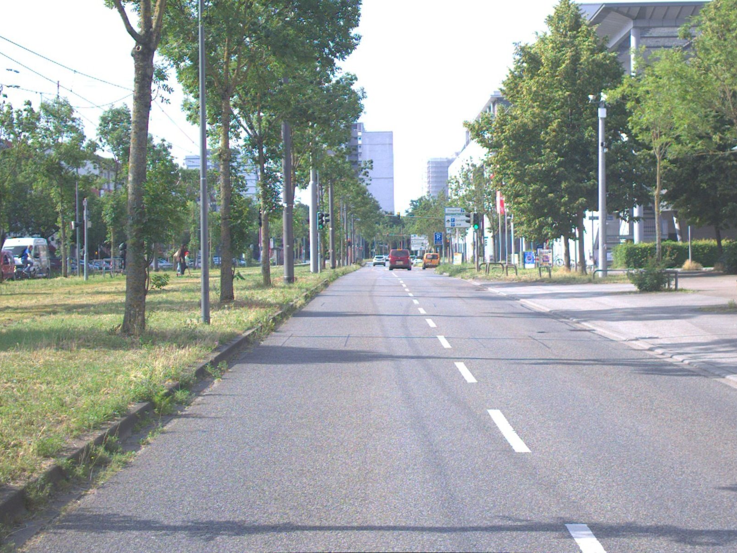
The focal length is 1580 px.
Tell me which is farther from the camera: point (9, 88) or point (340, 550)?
point (9, 88)

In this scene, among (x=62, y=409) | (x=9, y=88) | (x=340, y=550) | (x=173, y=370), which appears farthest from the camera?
(x=9, y=88)

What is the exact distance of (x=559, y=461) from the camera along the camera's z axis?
1109 centimetres

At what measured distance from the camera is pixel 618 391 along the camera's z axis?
16.8 meters

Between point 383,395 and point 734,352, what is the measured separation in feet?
26.7

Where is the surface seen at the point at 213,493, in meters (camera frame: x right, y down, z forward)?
(-0.95, 1.31, 9.64)

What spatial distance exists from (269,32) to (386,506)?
23850mm

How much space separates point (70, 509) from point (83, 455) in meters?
1.36

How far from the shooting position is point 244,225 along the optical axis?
3419 cm

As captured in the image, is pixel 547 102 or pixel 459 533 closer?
pixel 459 533

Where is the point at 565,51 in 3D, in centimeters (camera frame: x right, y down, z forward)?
(795, -899, 6343)

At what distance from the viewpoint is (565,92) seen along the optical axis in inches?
2508

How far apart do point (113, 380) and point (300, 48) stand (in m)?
18.3

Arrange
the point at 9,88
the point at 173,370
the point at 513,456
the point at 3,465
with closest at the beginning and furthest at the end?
1. the point at 3,465
2. the point at 513,456
3. the point at 173,370
4. the point at 9,88

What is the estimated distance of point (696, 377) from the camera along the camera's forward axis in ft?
61.9

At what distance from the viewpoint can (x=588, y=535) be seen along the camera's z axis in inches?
329

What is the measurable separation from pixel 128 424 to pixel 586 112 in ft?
181

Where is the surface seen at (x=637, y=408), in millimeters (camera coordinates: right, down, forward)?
(2571, 1251, 15050)

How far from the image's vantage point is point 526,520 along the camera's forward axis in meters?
8.74

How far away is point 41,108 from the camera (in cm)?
6175

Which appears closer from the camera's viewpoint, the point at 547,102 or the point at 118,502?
the point at 118,502

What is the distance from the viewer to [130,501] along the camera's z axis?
932 centimetres

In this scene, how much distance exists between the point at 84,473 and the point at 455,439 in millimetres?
3575
